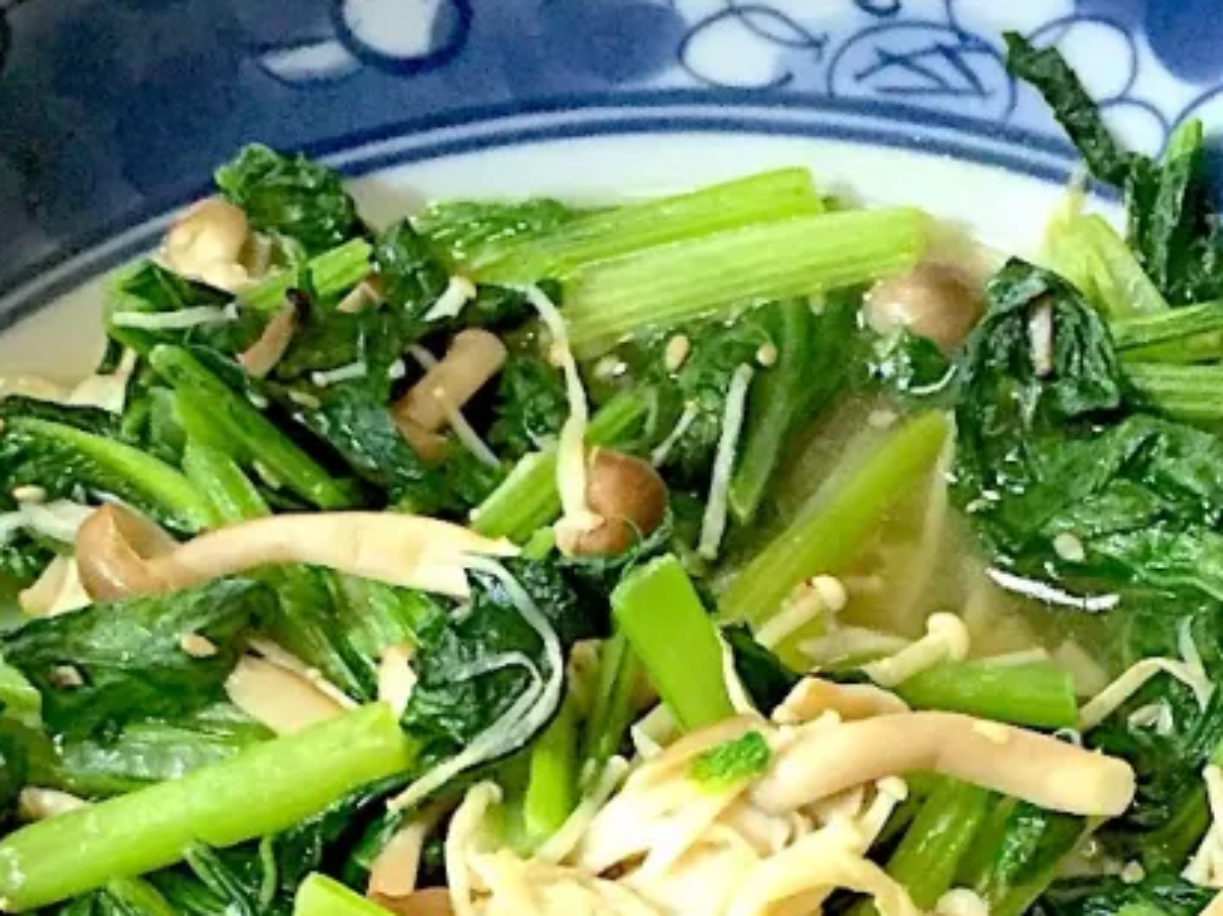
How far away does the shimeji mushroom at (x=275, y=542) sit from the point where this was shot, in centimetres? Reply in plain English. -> About 37.8 centimeters from the camera.
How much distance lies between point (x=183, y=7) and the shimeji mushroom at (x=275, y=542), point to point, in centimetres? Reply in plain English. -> That's roughly 5.4 centimeters.
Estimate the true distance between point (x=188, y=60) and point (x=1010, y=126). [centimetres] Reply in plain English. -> Just about 7.9 centimeters.
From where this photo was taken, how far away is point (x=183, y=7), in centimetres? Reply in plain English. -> Looks like 39.0 centimeters.
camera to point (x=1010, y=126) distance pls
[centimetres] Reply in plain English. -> Roughly 40.0 centimeters from the viewpoint.
